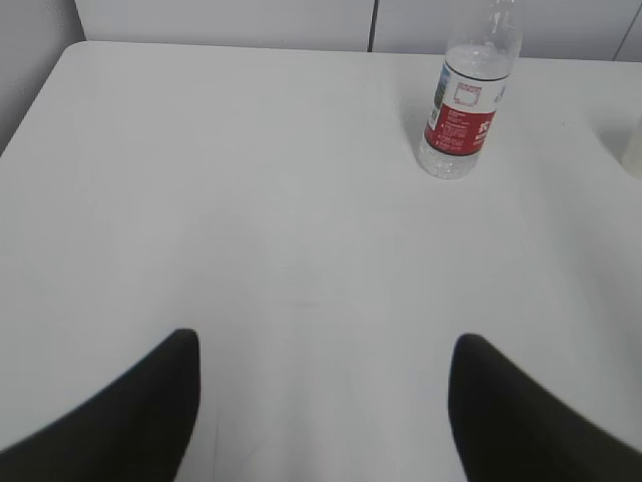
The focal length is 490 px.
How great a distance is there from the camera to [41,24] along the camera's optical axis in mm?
630

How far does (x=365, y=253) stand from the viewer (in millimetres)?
448

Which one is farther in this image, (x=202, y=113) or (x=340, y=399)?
(x=202, y=113)

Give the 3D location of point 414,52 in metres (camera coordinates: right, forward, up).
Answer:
(0.145, 0.767, 0.265)

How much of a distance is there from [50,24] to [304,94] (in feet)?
1.143

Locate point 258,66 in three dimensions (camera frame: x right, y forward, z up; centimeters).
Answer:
(-8.2, 65.3, 20.8)

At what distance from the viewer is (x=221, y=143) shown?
0.541 metres

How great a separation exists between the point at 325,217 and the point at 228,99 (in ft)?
0.726

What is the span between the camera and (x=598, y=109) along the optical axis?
63.1cm

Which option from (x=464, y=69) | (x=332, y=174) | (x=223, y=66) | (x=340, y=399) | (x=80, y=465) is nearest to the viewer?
(x=80, y=465)

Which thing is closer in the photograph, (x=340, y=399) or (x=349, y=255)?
(x=340, y=399)

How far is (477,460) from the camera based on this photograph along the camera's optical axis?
102 millimetres

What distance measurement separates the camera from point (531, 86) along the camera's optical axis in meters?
0.659

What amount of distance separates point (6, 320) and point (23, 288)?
3.0 centimetres

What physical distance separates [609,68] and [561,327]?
47.3 cm

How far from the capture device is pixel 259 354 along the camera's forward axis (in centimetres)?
37.5

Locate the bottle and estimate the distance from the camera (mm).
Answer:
[463, 100], 448 mm

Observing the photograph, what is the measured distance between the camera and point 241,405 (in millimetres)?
348
